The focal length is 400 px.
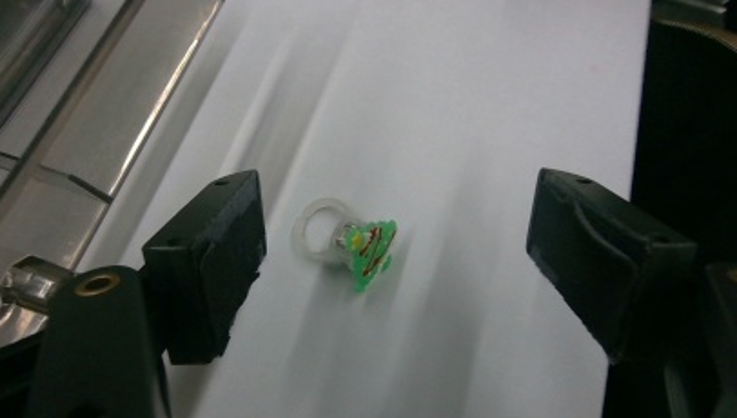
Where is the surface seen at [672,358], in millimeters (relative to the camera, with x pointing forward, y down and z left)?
(72, 28, -56)

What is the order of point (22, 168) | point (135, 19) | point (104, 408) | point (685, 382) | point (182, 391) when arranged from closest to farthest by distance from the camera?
point (104, 408)
point (685, 382)
point (182, 391)
point (22, 168)
point (135, 19)

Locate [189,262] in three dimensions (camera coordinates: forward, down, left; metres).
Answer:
(0.069, 0.009, 0.031)

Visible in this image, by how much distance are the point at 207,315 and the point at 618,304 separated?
0.077 metres

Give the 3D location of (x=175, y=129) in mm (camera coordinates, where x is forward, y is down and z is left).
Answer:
(145, -29, 71)

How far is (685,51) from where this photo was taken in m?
0.265

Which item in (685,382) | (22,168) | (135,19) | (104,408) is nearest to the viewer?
(104,408)

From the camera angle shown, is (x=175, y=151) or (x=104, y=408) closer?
(x=104, y=408)

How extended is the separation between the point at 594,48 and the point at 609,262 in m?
0.123

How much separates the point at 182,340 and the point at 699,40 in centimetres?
35.0

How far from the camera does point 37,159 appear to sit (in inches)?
5.53

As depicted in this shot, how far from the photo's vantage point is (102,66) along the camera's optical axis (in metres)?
0.154

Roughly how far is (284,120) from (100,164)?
0.219ft

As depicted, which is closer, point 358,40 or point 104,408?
point 104,408

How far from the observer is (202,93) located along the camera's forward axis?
15.1cm

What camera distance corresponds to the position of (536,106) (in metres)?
0.151

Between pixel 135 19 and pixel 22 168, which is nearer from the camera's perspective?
pixel 22 168

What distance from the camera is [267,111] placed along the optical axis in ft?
0.487

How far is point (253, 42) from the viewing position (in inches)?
6.26

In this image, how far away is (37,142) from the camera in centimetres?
14.3

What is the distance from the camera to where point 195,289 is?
7.0 centimetres

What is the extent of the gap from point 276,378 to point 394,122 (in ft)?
0.315

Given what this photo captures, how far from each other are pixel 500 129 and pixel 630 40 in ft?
0.242
